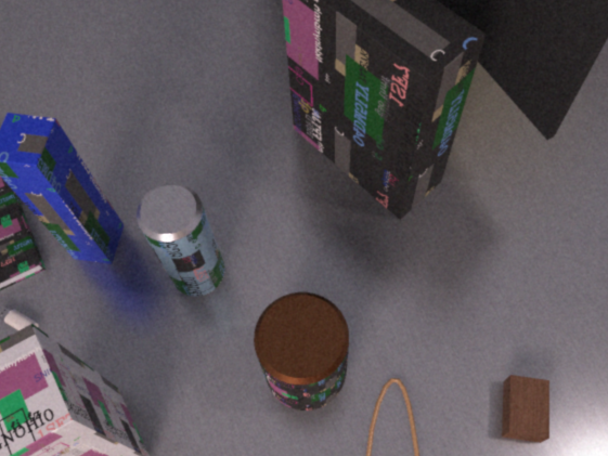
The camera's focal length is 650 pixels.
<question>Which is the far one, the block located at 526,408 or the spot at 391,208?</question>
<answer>spot at 391,208</answer>
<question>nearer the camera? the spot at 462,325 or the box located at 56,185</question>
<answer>box located at 56,185</answer>
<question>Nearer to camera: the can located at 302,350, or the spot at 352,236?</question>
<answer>can located at 302,350</answer>
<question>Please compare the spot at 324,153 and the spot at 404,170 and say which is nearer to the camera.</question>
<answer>spot at 404,170</answer>
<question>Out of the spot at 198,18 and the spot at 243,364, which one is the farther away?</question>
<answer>spot at 198,18</answer>
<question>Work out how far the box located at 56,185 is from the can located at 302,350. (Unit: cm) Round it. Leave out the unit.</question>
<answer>23</answer>
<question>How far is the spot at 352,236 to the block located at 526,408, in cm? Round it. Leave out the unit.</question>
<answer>23</answer>
